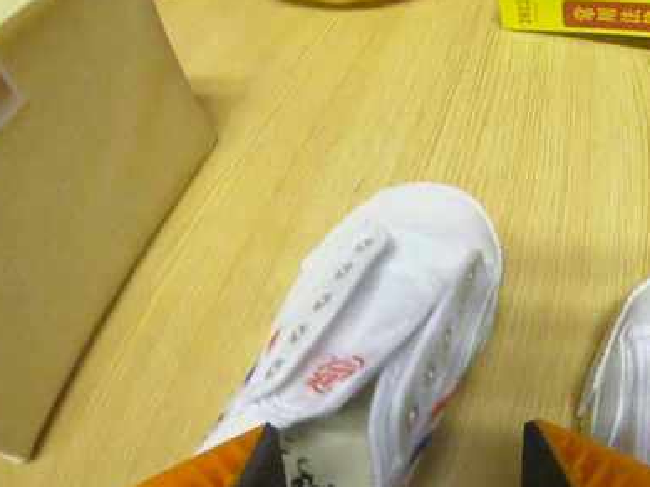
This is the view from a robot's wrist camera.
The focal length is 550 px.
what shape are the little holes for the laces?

round

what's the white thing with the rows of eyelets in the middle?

a canvas shoe without laces

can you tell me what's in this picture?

a white shoe without laces sits on a light wood-grain surface, with part of another one on the right, a brown box on the left, something yellow with chinese writing at the top, and orange and black gripper fingers at the bottom.

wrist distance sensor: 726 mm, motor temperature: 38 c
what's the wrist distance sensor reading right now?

the wrist distance sensor reads 726 mm.

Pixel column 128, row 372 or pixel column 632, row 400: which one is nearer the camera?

Pixel column 632, row 400, by the look of it.

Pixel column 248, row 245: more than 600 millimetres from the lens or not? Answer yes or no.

no

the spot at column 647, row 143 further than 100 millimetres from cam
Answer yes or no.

yes

